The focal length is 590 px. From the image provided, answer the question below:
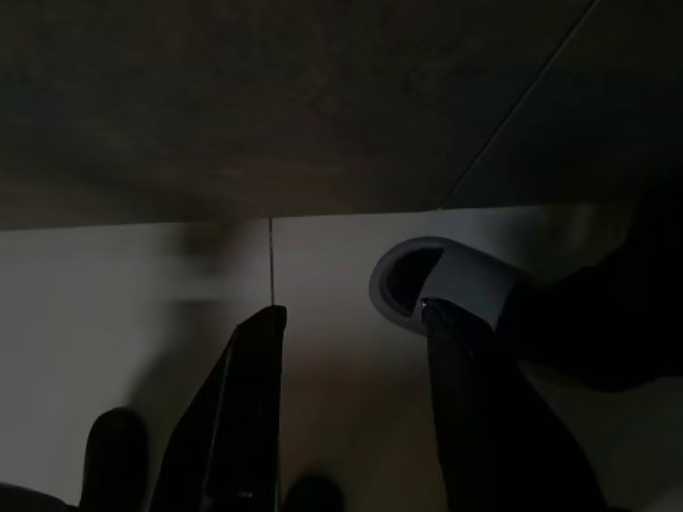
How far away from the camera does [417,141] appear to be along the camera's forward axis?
0.447m

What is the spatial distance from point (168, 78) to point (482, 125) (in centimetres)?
22.4

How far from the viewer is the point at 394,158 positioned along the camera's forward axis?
1.594 ft

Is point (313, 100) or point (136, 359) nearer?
point (313, 100)

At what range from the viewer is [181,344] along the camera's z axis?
67.6 centimetres

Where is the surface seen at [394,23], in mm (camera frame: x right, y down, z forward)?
(26, -116, 289)

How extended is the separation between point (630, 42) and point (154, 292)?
0.547m

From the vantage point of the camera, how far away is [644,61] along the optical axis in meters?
0.346

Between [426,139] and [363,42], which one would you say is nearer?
[363,42]

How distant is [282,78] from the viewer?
13.28 inches

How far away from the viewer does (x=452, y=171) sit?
21.06 inches

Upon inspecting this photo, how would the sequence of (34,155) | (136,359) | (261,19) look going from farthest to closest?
(136,359), (34,155), (261,19)

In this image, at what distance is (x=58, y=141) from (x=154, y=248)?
29.6cm

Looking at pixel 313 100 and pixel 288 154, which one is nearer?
pixel 313 100

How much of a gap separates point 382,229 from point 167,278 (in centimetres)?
26.1

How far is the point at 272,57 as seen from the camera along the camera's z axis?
1.024 ft

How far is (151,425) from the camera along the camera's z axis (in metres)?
0.664

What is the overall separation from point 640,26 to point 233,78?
0.219 m

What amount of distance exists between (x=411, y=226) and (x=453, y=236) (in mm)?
50

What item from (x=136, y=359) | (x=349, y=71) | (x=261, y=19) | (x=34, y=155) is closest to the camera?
(x=261, y=19)

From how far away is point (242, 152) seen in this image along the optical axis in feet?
1.479

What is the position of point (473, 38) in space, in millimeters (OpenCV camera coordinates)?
(69, -115, 308)

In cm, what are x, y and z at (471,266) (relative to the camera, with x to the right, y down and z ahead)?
(13.9, 1.0, 64.4)
